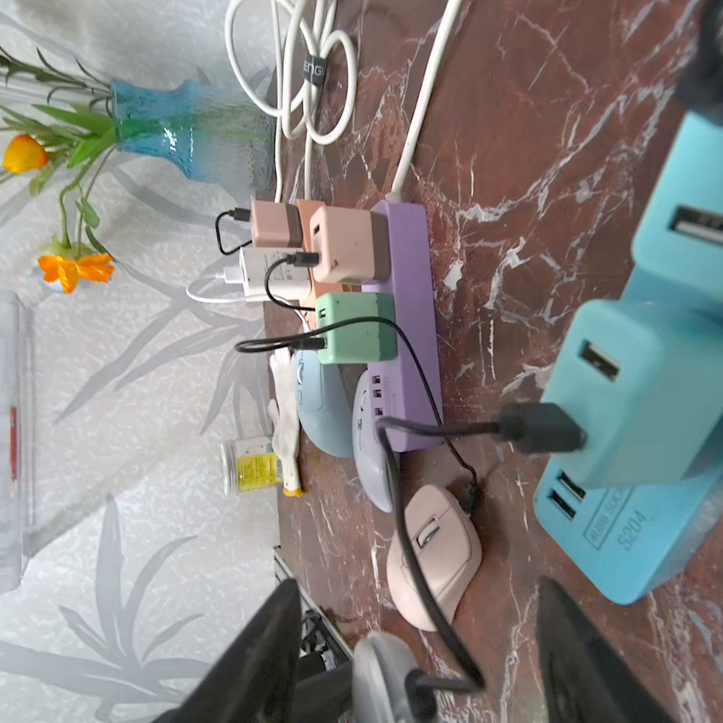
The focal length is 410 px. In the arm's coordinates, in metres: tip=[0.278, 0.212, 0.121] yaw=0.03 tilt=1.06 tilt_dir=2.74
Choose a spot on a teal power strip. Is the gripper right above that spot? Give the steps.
Teal power strip: at (631, 533)
Where the gripper would land: (629, 511)
Offset right in the picture: about 0.002 m
Offset up in the picture: about -0.007 m
Picture right, in the arm's axes = (cos(yaw), sin(yaw)) = (cos(0.03), sin(0.03)) = (1.000, 0.030)
Picture up, in the arm's axes = (-sin(yaw), cos(yaw)) = (-0.030, 1.000)
Move = offset right * picture right + offset up * picture up = 0.002 * (1.000, 0.030) + (-0.007) * (-0.030, 1.000) = (0.002, -0.007) m
New position = tip + move = (0.278, 0.212) + (0.002, -0.007) = (0.280, 0.205) m
Length of the move = sqrt(0.002^2 + (-0.007)^2) = 0.007 m
Lined up (within 0.02 m)? 0.007 < 0.02, so yes
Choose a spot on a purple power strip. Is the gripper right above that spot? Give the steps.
Purple power strip: at (402, 400)
Where the gripper would land: (629, 511)
Offset right in the picture: about -0.152 m
Offset up in the picture: about 0.013 m
Picture right, in the arm's axes = (cos(yaw), sin(yaw)) = (cos(0.03), sin(0.03)) = (1.000, 0.030)
Picture up, in the arm's axes = (-sin(yaw), cos(yaw)) = (-0.030, 1.000)
Move = offset right * picture right + offset up * picture up = -0.152 * (1.000, 0.030) + 0.013 * (-0.030, 1.000) = (-0.152, 0.008) m
New position = tip + move = (0.278, 0.212) + (-0.152, 0.008) = (0.126, 0.220) m
Length of the move = sqrt((-0.152)^2 + 0.008^2) = 0.152 m
Lined up (within 0.02 m)? 0.152 >= 0.02, so no
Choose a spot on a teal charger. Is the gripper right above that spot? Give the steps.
Teal charger: at (647, 385)
Where the gripper would land: (629, 511)
Offset right in the picture: about 0.026 m
Offset up in the picture: about 0.046 m
Picture right, in the arm's axes = (cos(yaw), sin(yaw)) = (cos(0.03), sin(0.03)) = (1.000, 0.030)
Picture up, in the arm's axes = (-sin(yaw), cos(yaw)) = (-0.030, 1.000)
Move = offset right * picture right + offset up * picture up = 0.026 * (1.000, 0.030) + 0.046 * (-0.030, 1.000) = (0.025, 0.047) m
New position = tip + move = (0.278, 0.212) + (0.025, 0.047) = (0.303, 0.259) m
Length of the move = sqrt(0.025^2 + 0.047^2) = 0.053 m
Lined up (within 0.02 m)? 0.053 >= 0.02, so no
